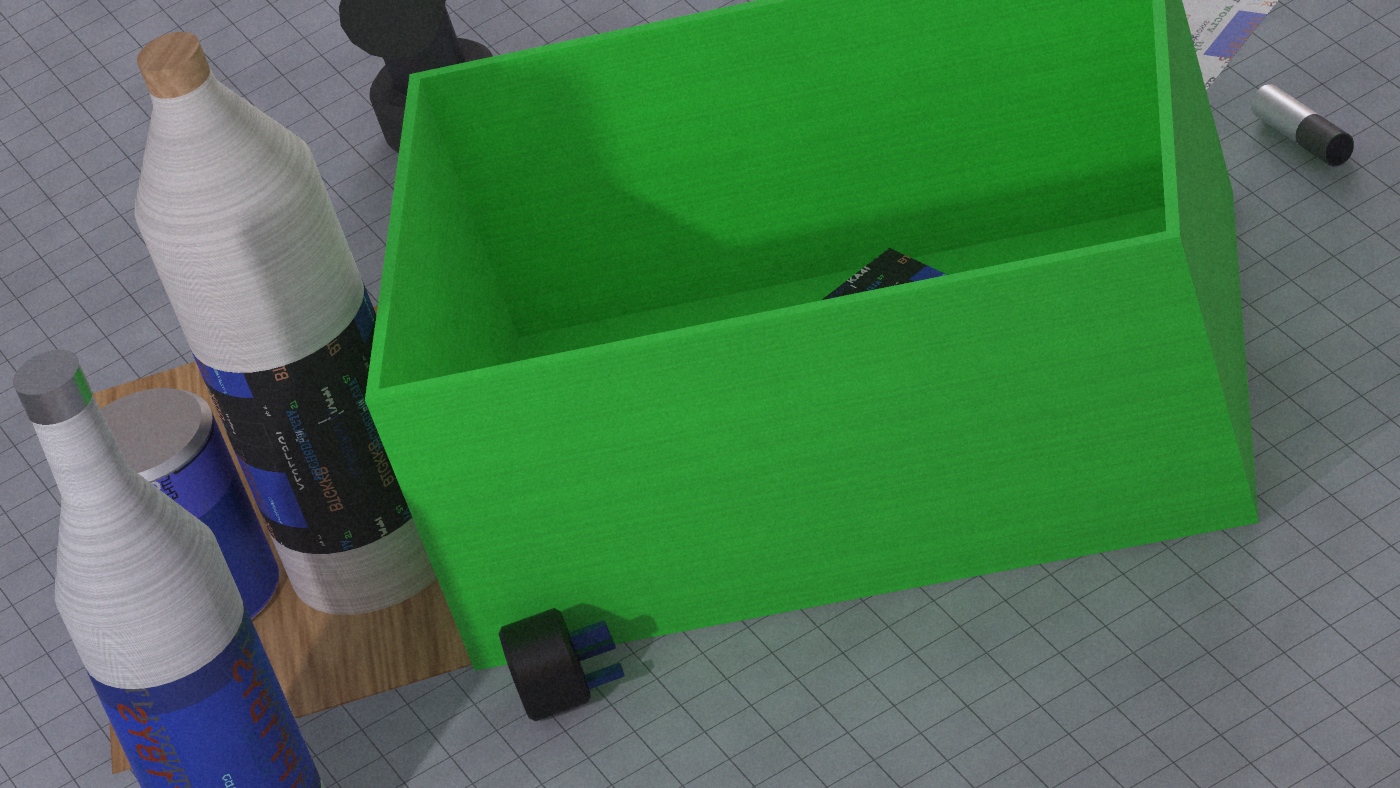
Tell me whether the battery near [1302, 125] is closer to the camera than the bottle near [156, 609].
No.
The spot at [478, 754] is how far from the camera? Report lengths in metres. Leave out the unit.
2.40
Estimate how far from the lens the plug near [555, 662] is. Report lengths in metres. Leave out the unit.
2.38
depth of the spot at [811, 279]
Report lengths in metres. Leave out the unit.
2.62
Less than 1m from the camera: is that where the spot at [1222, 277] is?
No.
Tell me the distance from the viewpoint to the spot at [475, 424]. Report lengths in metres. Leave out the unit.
2.36
